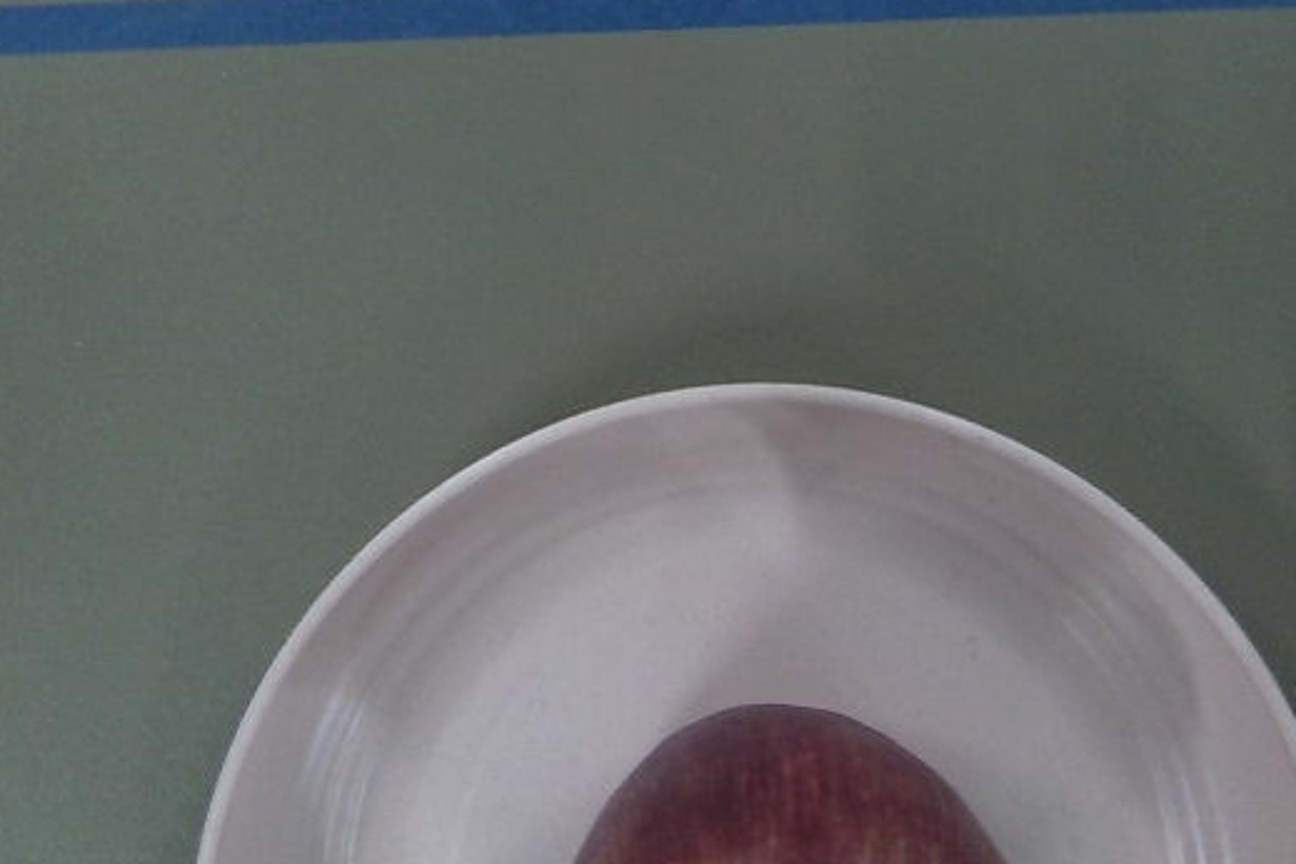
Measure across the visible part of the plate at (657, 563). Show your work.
True size ≈ 16.4 cm
Edge pixels: (293, 633), (1239, 633)
Size in the image = 1239 − 293 = 946 px
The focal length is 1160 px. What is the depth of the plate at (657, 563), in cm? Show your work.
Distance from the camera = focal length × true size ÷ size in the image = 1160 × 16.4 ÷ 946 = 20.1 cm
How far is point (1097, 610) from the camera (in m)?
0.212
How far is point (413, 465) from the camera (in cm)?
23.1
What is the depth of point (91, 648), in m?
0.232
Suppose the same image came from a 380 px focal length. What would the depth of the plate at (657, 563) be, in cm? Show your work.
Distance from the camera = focal length × true size ÷ size in the image = 380 × 16.4 ÷ 946 = 6.6 cm
